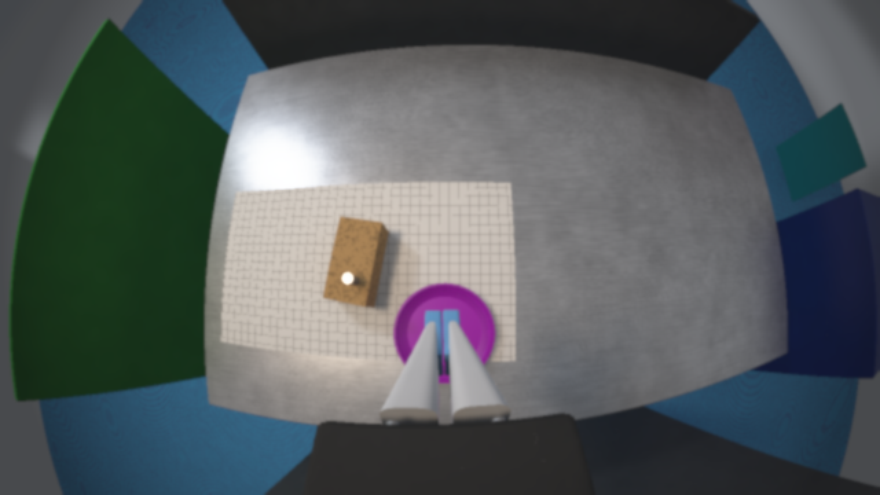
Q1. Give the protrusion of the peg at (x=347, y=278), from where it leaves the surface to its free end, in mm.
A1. 29 millimetres

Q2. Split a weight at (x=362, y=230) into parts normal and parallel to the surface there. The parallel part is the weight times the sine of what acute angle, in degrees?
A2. 0 degrees

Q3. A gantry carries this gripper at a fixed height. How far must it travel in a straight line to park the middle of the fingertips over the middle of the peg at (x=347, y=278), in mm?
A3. 125 millimetres

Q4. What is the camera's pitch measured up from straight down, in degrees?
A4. 12 degrees

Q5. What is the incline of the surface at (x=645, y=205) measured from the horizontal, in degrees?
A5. 0 degrees

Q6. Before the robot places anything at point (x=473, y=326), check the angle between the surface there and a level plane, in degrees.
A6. 2 degrees

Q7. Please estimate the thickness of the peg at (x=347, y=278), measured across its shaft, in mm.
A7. 13 millimetres

